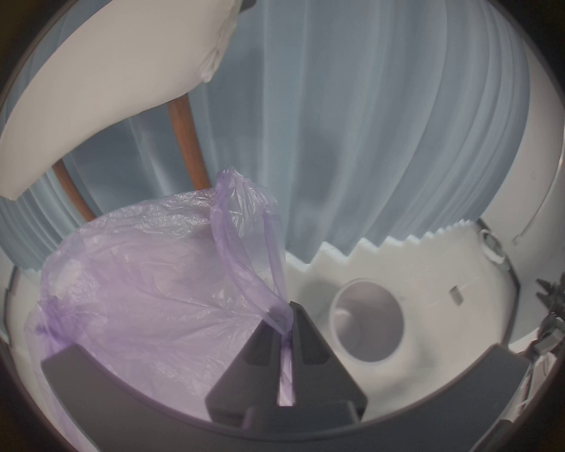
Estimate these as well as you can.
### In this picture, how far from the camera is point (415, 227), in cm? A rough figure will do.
About 66 cm.

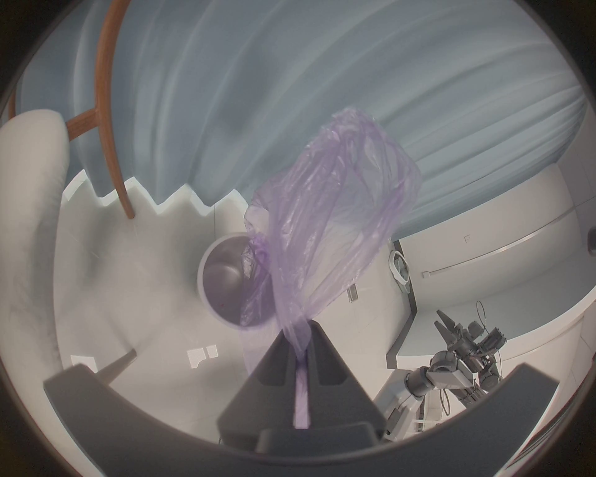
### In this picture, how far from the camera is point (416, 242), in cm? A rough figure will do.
About 172 cm.

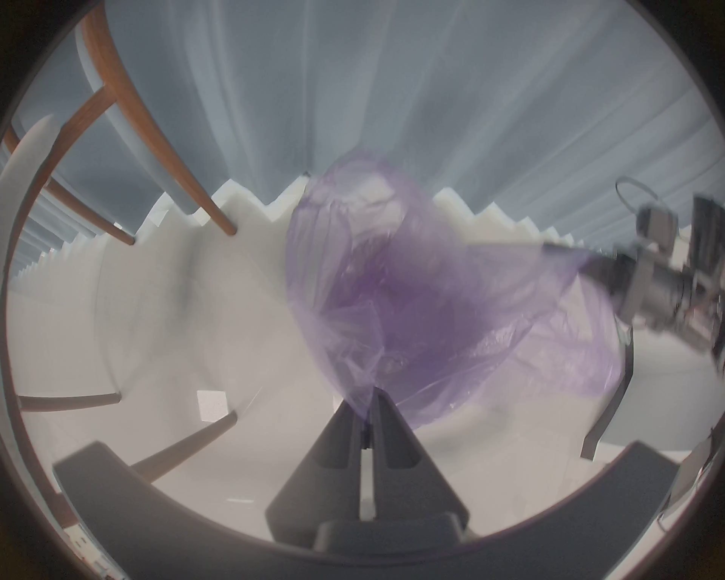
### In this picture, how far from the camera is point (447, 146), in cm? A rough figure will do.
About 31 cm.

